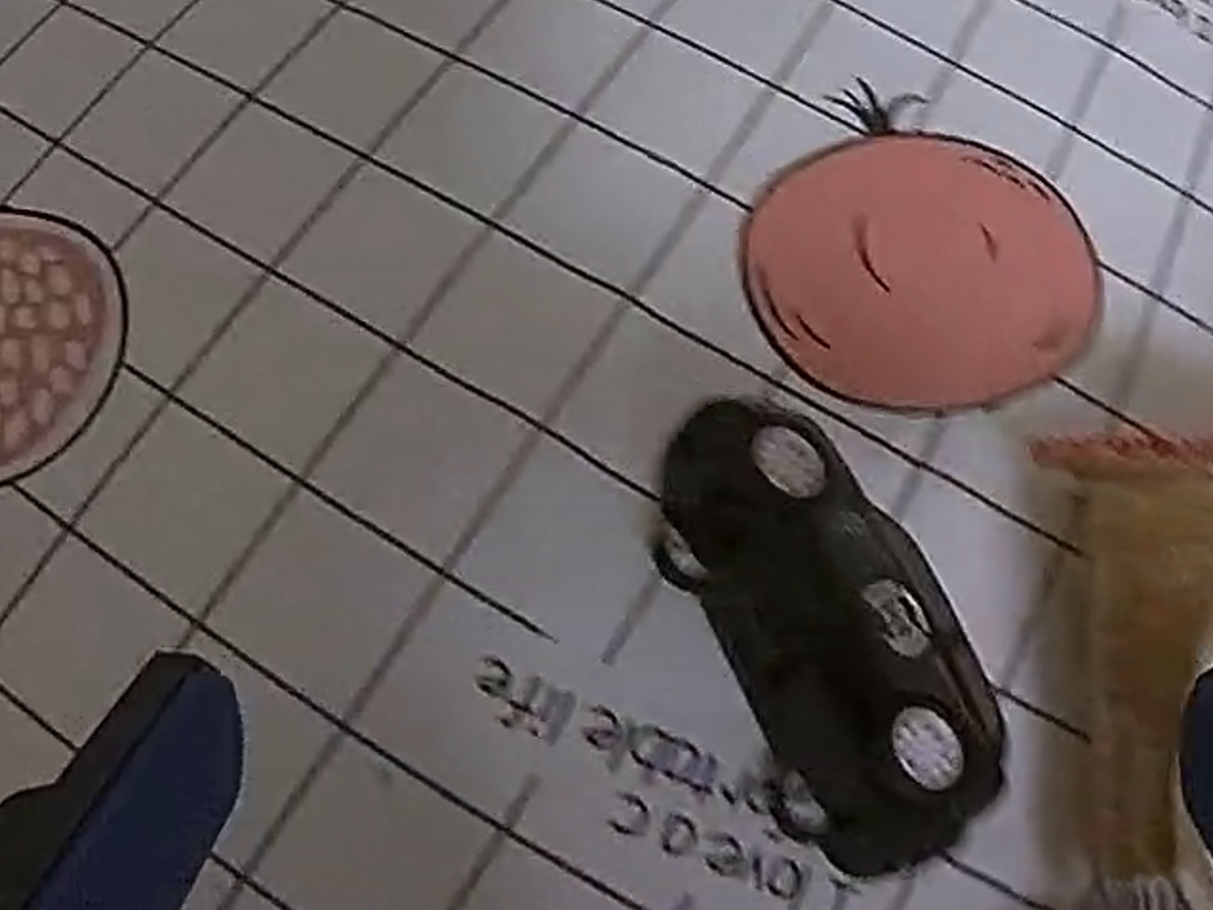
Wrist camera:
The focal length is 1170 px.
Prompt: Please tell me how long the small black toy car is.
(A) 13.4 centimeters (B) 25.0 centimeters (C) 7.2 centimeters
Response: C

Prompt: Depth reading at the small black toy car?
(A) 15.5 centimeters (B) 8.0 centimeters
Response: A

